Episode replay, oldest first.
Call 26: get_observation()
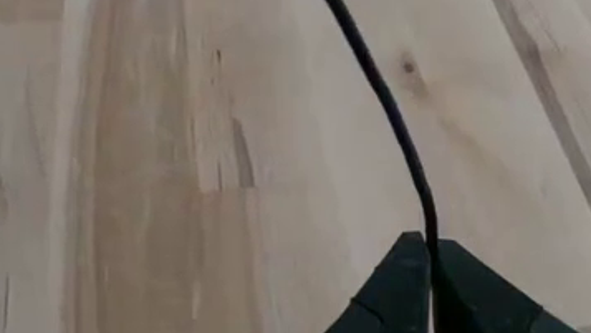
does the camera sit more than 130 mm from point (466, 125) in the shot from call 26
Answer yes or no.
Yes.
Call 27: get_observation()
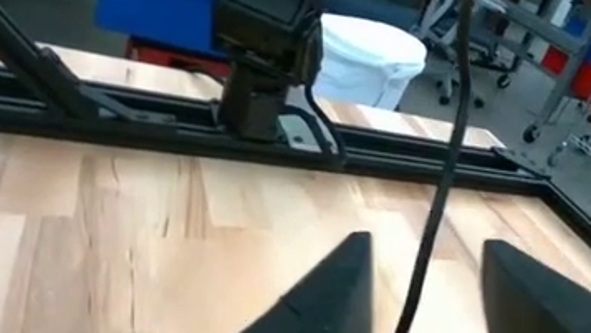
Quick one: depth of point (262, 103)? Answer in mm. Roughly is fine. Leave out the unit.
467
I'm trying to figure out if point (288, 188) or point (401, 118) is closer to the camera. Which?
point (288, 188)
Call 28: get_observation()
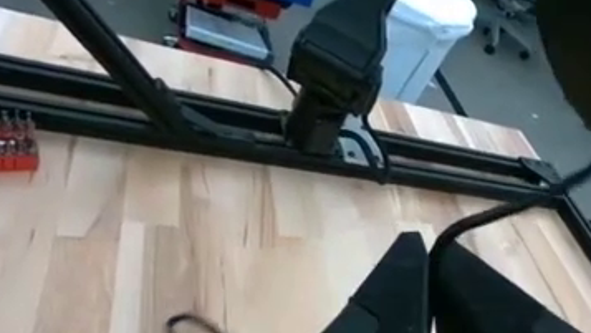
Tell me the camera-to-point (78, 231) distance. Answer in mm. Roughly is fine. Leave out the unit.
430
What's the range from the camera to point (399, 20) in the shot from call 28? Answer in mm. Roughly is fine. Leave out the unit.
1587
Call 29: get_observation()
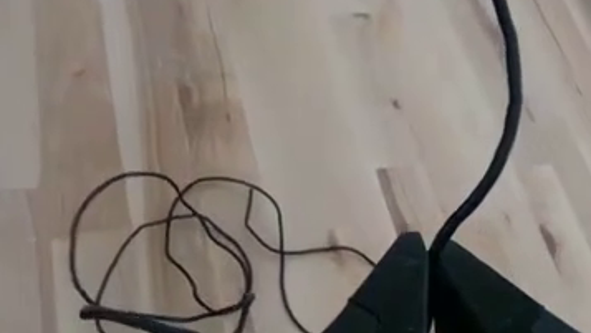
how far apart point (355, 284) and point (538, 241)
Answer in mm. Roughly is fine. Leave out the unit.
168
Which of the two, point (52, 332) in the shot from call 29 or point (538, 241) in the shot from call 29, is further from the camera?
point (538, 241) in the shot from call 29
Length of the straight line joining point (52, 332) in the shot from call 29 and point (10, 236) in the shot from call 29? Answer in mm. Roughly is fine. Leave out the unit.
62
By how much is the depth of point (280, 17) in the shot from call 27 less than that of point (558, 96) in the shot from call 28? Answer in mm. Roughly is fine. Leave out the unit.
2733
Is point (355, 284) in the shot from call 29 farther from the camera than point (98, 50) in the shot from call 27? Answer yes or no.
No.
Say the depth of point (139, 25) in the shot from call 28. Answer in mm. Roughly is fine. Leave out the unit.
2089
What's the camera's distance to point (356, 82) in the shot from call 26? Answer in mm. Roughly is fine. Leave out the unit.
204
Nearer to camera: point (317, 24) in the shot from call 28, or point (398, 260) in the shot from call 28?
point (398, 260) in the shot from call 28
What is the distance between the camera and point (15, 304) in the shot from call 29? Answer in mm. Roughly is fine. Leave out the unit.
321
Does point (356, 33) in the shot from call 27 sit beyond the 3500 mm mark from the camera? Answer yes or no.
No.
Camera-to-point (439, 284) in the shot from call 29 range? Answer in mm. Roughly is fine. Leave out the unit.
86
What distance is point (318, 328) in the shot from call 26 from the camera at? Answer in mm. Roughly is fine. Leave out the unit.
156
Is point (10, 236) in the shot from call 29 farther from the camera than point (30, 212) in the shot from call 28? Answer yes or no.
No.
